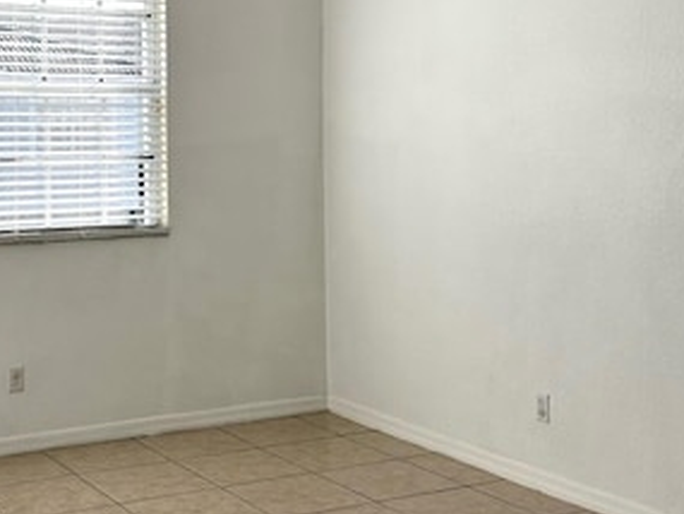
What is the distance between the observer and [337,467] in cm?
500

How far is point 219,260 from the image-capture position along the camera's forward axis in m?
5.56

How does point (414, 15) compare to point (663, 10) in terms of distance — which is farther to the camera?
point (414, 15)

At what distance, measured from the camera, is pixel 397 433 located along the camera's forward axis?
5485mm

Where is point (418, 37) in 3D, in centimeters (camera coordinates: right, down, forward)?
(33, -96, 517)

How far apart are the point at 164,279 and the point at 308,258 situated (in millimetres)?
785

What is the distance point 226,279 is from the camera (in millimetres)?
5590

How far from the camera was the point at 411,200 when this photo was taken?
17.4 feet

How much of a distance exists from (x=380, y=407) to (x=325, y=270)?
0.73 m

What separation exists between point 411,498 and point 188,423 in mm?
1349

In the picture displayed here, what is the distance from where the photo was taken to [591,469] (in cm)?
452

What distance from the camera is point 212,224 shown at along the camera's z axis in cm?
552

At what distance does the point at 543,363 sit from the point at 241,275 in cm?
159

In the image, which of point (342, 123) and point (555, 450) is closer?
point (555, 450)

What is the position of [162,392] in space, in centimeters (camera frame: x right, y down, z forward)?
(-83, 62, 544)

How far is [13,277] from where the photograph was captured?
16.3 ft

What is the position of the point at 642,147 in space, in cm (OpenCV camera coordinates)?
(102, -38, 420)

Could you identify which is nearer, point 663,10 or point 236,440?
point 663,10

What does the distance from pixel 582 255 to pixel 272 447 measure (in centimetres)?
165

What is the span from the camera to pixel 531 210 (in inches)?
185

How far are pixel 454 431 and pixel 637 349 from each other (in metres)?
1.11
